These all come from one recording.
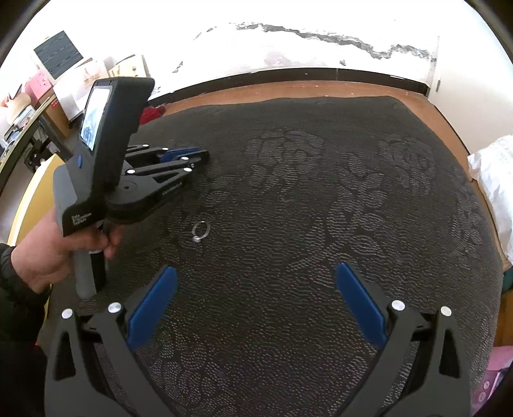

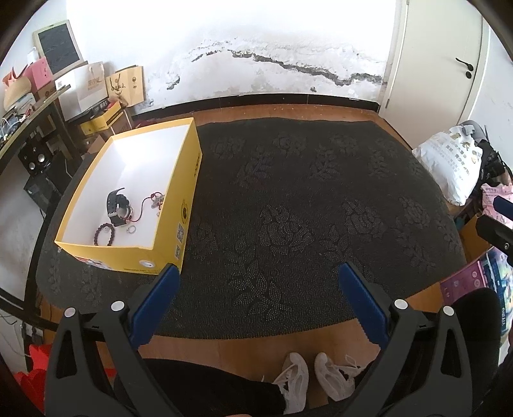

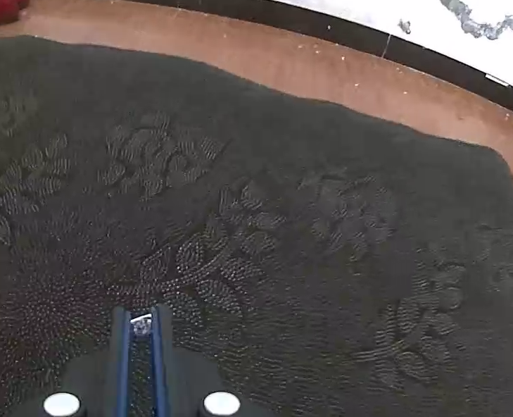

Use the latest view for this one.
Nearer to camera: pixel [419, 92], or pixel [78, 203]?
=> pixel [78, 203]
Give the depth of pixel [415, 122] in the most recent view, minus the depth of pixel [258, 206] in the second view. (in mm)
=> 941
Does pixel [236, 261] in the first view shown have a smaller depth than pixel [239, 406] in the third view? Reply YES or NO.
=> NO.
